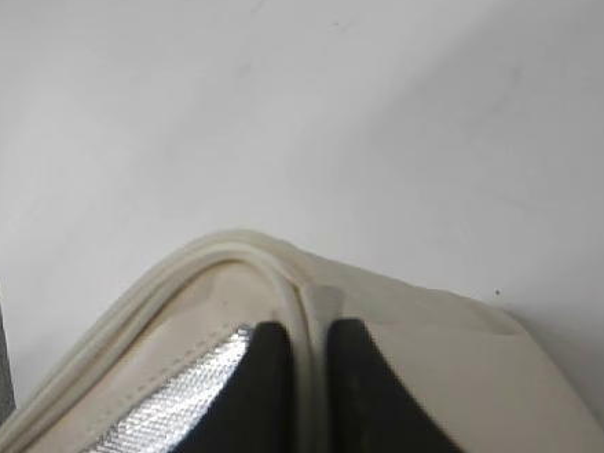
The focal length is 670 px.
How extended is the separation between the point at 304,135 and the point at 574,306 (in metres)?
0.122

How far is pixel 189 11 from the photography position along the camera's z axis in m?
0.329

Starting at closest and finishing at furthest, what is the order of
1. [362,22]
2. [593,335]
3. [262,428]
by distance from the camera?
1. [262,428]
2. [593,335]
3. [362,22]

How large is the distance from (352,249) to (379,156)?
0.034 metres

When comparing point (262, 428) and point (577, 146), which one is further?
point (577, 146)

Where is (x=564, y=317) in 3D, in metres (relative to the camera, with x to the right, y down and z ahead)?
(0.073, 0.025, 0.187)

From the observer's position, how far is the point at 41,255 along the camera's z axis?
37.5 cm

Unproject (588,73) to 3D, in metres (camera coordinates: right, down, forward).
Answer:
(0.083, -0.044, 0.195)

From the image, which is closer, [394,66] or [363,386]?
[363,386]

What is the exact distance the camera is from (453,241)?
8.33 inches

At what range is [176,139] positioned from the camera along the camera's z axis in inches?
12.43

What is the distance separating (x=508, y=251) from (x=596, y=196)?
1.14 inches

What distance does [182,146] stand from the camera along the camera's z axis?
0.312 metres

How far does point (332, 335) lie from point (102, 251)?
0.254 m

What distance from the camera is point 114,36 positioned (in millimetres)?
369

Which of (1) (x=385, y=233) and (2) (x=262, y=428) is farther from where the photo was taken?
(1) (x=385, y=233)

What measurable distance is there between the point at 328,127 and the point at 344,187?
0.027 metres

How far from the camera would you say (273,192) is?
0.268m

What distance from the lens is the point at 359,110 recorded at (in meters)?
0.247

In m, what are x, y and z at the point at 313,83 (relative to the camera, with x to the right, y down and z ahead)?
(0.004, -0.056, 0.265)

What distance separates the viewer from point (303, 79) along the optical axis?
269mm

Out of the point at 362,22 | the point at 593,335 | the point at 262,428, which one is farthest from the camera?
the point at 362,22

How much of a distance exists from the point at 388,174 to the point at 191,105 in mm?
120
